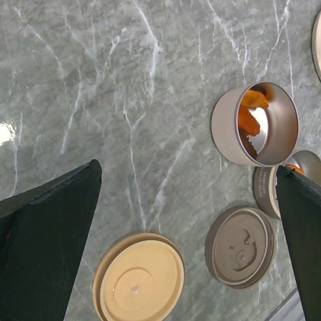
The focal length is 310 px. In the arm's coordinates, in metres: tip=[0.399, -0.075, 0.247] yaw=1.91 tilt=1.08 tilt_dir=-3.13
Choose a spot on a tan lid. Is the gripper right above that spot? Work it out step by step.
Tan lid: at (139, 278)
Going straight down, the gripper lands at: (89, 167)
Offset right in the image ≈ 0.063 m
Offset up in the image ≈ -0.129 m
Image right, in the arm's axes = (cos(yaw), sin(yaw)) = (cos(1.91), sin(1.91)) = (-0.333, 0.943)
Image up, in the arm's axes = (-sin(yaw), cos(yaw)) = (-0.943, -0.333)
Move = offset right · image right + offset up · image up = 0.063 · (-0.333, 0.943) + (-0.129) · (-0.943, -0.333) = (0.101, 0.102) m
Target = tip + move = (0.399, -0.075) + (0.101, 0.102) = (0.500, 0.027) m
Length of the move = √(0.101² + 0.102²) = 0.144 m
Lined up (within 0.02 m)? 0.144 ≥ 0.02, so no
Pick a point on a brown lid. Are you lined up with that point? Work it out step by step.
Brown lid: at (240, 246)
Going straight down, the gripper lands at: (89, 167)
Offset right in the image ≈ 0.219 m
Offset up in the image ≈ -0.111 m
Image right, in the arm's axes = (cos(yaw), sin(yaw)) = (cos(1.91), sin(1.91)) = (-0.333, 0.943)
Image up, in the arm's axes = (-sin(yaw), cos(yaw)) = (-0.943, -0.333)
Move = offset right · image right + offset up · image up = 0.219 · (-0.333, 0.943) + (-0.111) · (-0.943, -0.333) = (0.032, 0.243) m
Target = tip + move = (0.399, -0.075) + (0.032, 0.243) = (0.431, 0.168) m
Length of the move = √(0.032² + 0.243²) = 0.245 m
Lined up (within 0.02 m)? 0.245 ≥ 0.02, so no
